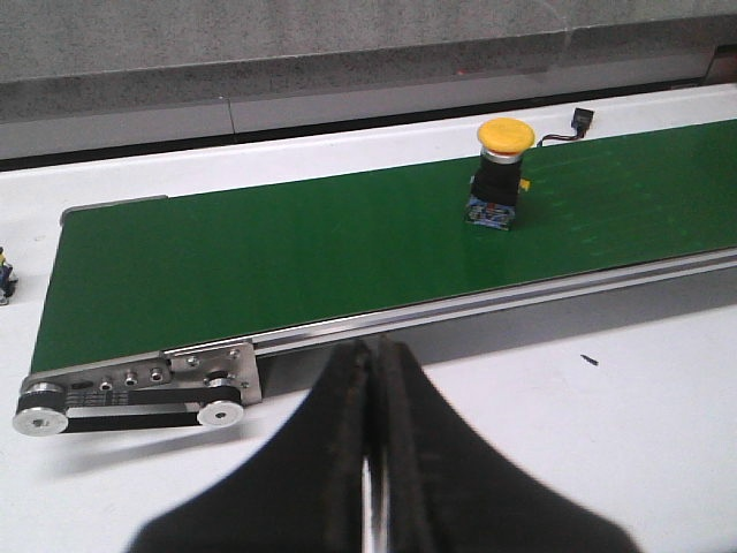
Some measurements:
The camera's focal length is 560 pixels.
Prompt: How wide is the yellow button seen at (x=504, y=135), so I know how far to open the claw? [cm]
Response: 3.6 cm

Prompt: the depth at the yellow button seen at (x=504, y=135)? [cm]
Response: 37.6 cm

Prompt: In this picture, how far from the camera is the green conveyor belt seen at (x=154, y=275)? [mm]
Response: 386 mm

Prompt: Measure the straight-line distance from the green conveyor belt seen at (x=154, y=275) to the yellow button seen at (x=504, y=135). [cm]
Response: 25.4 cm

